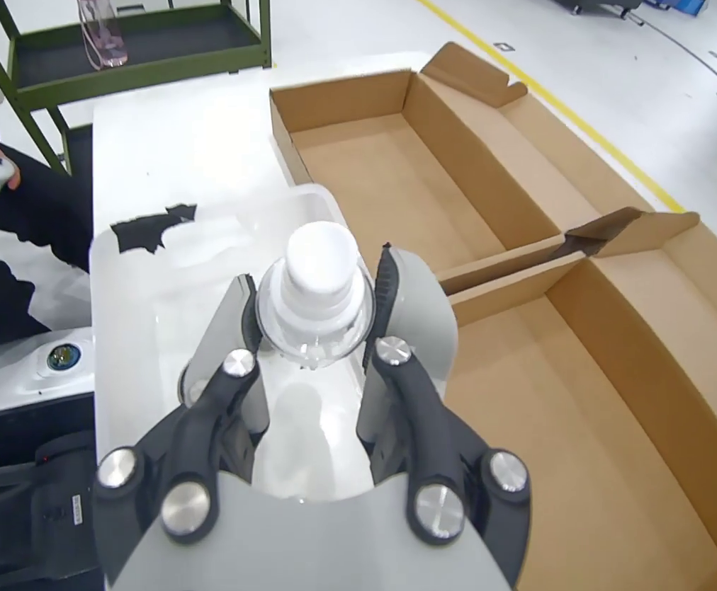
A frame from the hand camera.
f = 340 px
In terms of distance to the camera, which is greater: the point at <32, 561> or the point at <509, 255>?
the point at <32, 561>
Along the viewing direction, how far away is the point at <398, 185>?
43.5 cm
Which is further off, the point at <156, 356> or the point at <253, 110>?
the point at <253, 110>
Work out whether the point at <280, 231> or the point at <208, 156> is the more distant one.
the point at <208, 156>
